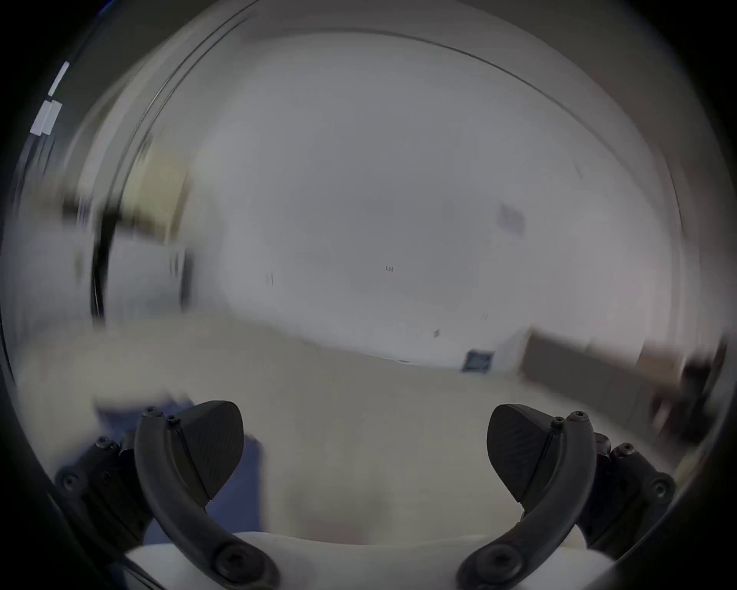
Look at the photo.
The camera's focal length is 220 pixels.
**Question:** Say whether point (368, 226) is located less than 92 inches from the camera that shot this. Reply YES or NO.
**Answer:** YES.

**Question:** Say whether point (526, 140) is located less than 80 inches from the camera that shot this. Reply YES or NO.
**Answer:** YES.

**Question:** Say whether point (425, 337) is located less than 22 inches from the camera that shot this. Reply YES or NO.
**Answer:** NO.

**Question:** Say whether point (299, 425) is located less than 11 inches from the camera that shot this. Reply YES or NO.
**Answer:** NO.

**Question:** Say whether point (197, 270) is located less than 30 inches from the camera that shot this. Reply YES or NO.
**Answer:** NO.

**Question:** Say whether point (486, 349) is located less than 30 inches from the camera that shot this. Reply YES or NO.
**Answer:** NO.

